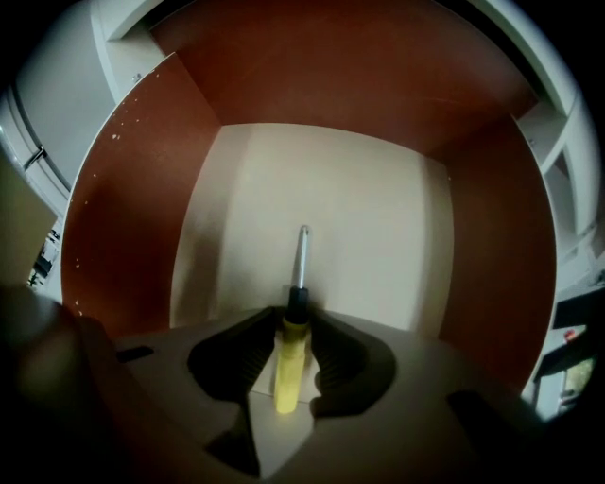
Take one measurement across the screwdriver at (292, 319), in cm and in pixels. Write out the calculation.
True size ≈ 1.9 cm
Opposite edges: (283, 318), (308, 321)
Size in the image = √((308 − 283)² + (321 − 318)²) = 25 px
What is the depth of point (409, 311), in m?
0.10
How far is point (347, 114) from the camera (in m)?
0.10
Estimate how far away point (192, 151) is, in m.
0.11
